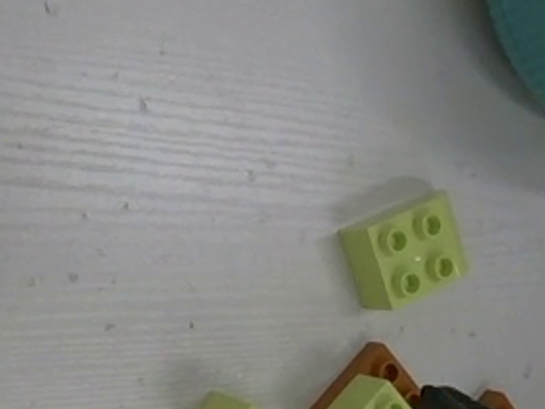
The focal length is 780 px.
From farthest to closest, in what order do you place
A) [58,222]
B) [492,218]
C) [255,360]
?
1. [492,218]
2. [255,360]
3. [58,222]

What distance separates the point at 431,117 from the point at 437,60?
2.3 cm

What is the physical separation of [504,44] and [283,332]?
142 millimetres

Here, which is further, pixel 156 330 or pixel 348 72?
pixel 348 72

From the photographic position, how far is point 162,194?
0.26 metres

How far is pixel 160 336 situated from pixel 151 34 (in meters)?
0.10

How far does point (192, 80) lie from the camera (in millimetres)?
271

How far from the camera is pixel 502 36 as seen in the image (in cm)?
31.6

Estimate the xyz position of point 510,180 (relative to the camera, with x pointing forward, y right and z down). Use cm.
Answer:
(33.3, 9.8, -0.9)

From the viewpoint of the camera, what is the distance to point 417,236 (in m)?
0.28

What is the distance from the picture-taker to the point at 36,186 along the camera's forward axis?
0.24 metres

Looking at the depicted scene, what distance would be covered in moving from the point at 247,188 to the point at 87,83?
0.07m

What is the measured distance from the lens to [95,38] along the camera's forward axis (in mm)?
257

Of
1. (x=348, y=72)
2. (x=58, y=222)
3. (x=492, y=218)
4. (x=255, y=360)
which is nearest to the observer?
(x=58, y=222)

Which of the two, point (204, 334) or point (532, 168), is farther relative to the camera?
point (532, 168)

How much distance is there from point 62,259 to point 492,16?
0.19 metres

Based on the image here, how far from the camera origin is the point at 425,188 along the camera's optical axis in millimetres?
313

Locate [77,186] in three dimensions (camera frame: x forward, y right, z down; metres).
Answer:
(0.249, -0.063, -0.006)

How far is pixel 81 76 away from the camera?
253 mm

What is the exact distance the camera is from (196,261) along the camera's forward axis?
10.46 inches

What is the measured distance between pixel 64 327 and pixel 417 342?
0.461ft

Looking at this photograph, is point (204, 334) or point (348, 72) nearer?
point (204, 334)

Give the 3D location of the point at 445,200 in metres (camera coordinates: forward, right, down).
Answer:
(0.298, 0.064, -0.001)
